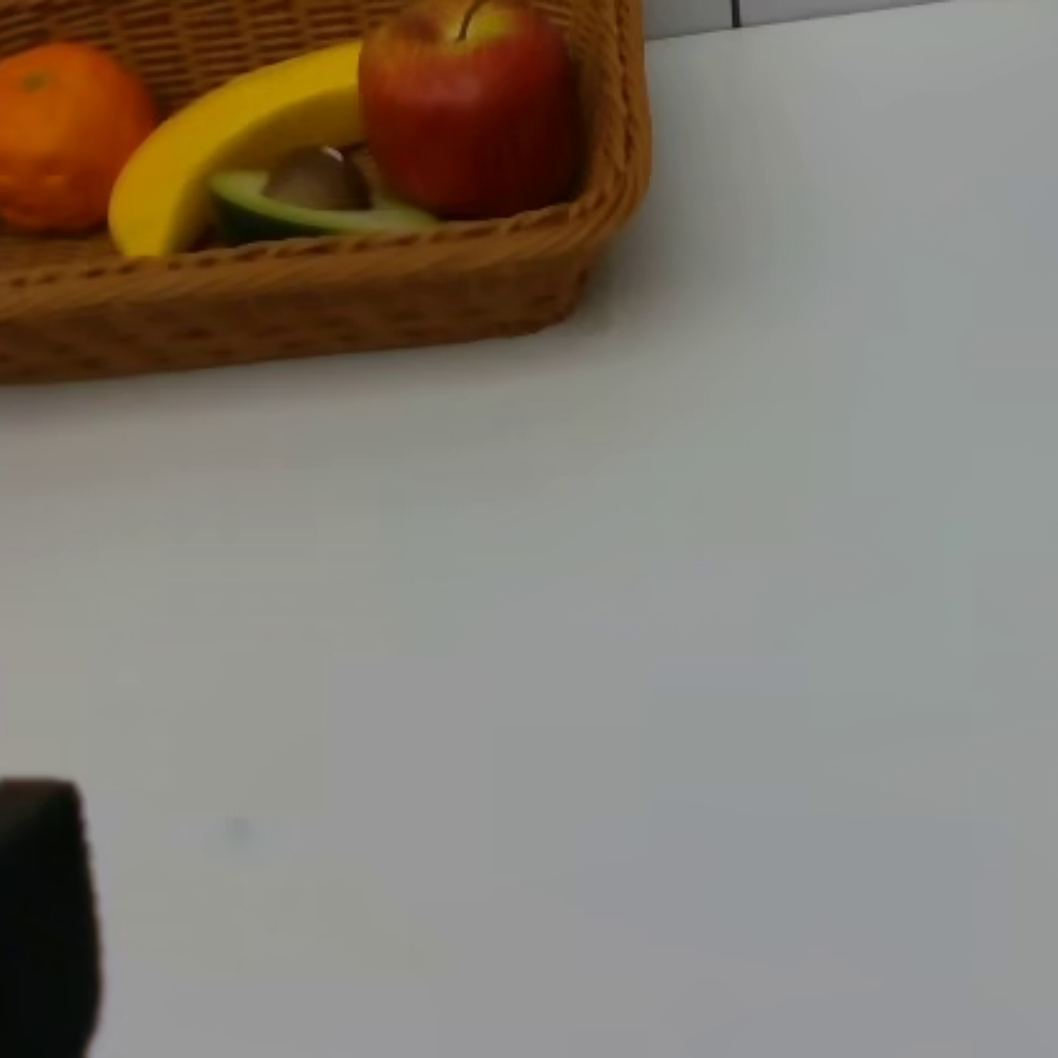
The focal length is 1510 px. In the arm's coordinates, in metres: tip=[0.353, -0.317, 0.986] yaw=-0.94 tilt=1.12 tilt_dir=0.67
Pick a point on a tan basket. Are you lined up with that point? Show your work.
Tan basket: pixel (246, 294)
Going straight down, the gripper lands: below the image
Error right in the image ≈ -0.147 m
Error up in the image ≈ 0.307 m
Image right, in the arm's axes = (cos(yaw), sin(yaw)) = (cos(-0.94), sin(-0.94)) = (0.590, -0.808)
Image up, in the arm's axes = (-sin(yaw), cos(yaw)) = (0.808, 0.590)
Move = error right × image right + error up × image up = -0.147 × (0.590, -0.808) + 0.307 × (0.808, 0.590) = (0.161, 0.300) m
New position = tip + move = (0.353, -0.317) + (0.161, 0.300) = (0.514, -0.017) m
Distance to move = √(0.161² + 0.300²) = 0.340 m
Lined up (within 0.02 m)? 0.340 ≥ 0.02, so no
